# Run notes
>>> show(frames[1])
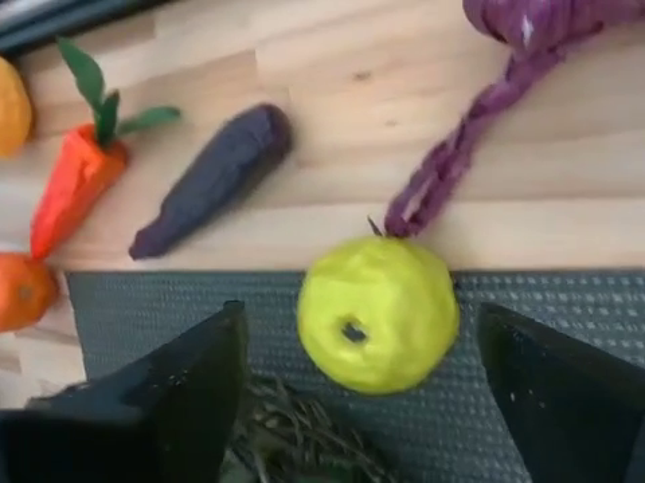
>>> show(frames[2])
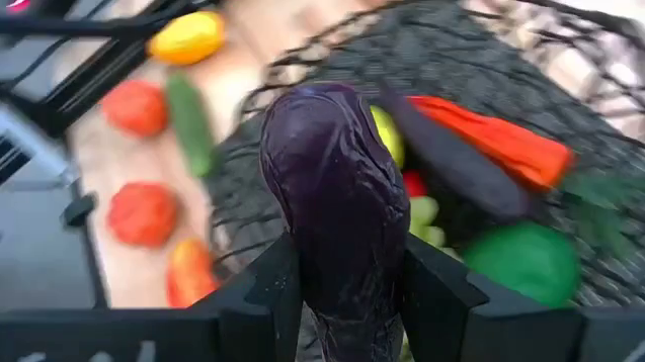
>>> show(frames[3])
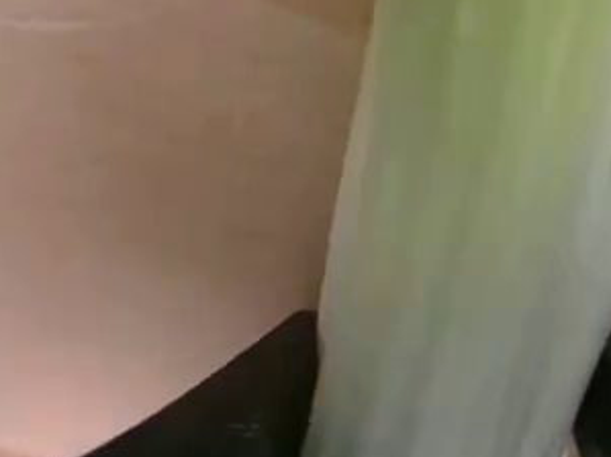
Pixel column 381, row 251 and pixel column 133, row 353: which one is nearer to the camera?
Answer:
Pixel column 381, row 251 is nearer.
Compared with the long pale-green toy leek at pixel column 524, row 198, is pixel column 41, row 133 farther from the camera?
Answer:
Yes
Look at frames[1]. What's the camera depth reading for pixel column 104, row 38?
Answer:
Looks like 0.323 metres.
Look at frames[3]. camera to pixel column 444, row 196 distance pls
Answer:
It's roughly 0.074 metres from the lens.
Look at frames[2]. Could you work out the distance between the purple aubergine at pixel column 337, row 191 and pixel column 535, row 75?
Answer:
I get 0.329 metres.
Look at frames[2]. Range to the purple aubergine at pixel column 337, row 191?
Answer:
Estimated at 0.084 metres.
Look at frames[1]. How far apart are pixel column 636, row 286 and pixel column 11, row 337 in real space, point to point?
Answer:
Looks like 0.539 metres.
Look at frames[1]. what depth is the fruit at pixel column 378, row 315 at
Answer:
I'd estimate 0.188 metres.
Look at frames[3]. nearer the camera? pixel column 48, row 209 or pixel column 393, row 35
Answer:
Pixel column 393, row 35 is nearer.
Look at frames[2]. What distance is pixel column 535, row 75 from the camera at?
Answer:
It's about 0.319 metres away.
